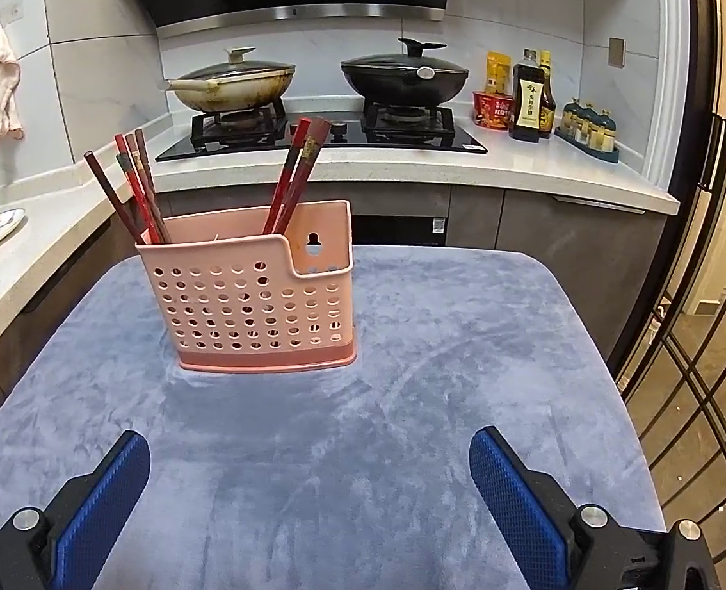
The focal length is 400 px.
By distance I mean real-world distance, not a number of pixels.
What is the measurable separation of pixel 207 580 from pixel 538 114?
1175mm

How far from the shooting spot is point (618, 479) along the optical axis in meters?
0.267

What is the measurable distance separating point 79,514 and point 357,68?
97.4 cm

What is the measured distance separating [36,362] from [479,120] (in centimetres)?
122.4

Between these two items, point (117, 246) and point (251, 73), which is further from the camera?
point (251, 73)

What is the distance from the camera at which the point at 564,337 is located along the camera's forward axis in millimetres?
418

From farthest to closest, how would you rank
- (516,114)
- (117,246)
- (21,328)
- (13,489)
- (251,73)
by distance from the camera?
(516,114) → (251,73) → (117,246) → (21,328) → (13,489)

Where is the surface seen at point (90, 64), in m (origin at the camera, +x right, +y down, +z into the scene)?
(-0.626, -0.582, 0.670)

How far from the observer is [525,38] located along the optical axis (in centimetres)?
104.9

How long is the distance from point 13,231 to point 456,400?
809 mm

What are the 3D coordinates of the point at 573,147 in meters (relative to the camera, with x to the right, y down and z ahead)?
(0.651, -0.451, 1.027)

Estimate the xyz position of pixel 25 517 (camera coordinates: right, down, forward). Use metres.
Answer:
(-0.072, 0.048, 0.052)

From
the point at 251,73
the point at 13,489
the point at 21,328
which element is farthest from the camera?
the point at 251,73

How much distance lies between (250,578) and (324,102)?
1.251 m

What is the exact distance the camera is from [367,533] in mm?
245

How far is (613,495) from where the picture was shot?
25.5 cm

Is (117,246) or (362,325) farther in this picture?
(117,246)

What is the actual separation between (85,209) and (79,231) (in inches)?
2.64

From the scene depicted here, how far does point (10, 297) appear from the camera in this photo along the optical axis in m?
0.383

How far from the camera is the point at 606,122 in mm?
912

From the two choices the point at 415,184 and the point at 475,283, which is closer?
the point at 475,283

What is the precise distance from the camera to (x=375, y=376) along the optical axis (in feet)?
1.215

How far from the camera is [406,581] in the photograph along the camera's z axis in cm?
21.5
